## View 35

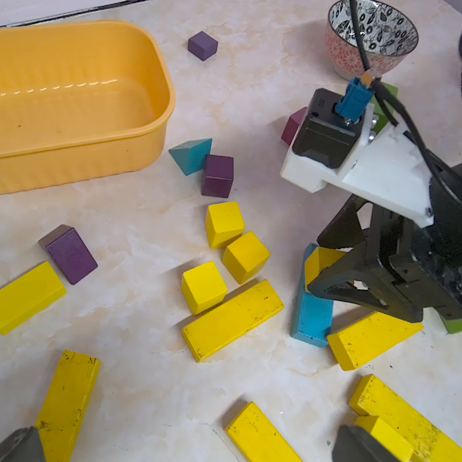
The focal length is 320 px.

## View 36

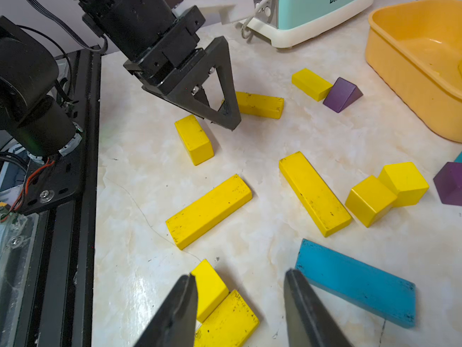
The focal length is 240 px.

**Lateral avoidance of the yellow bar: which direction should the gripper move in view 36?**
Left

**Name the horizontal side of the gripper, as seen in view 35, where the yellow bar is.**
Left

